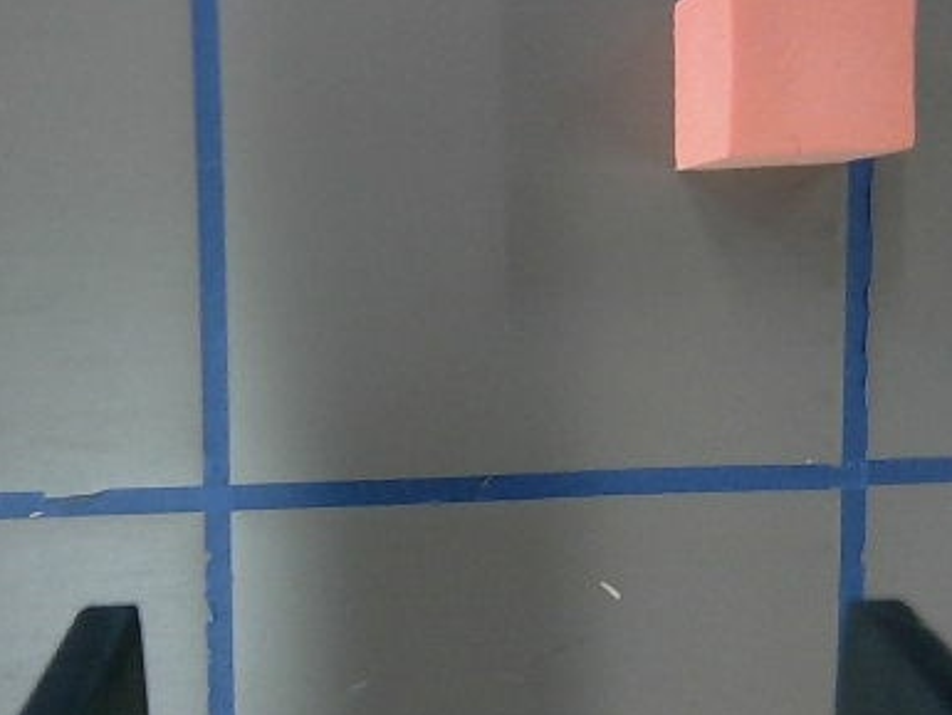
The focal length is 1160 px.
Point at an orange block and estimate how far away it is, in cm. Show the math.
Position in the image: (794, 48)
Opposite edges: (677, 66), (914, 56)
Size in the image = √((914 − 677)² + (66 − 56)²) = 237 px
True size ≈ 7.8 cm
Distance from the camera = focal length × true size ÷ size in the image = 1160 × 7.8 ÷ 237 = 38.2 cm
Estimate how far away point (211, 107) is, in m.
0.419
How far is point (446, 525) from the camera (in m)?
0.435
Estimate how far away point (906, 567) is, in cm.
44.3
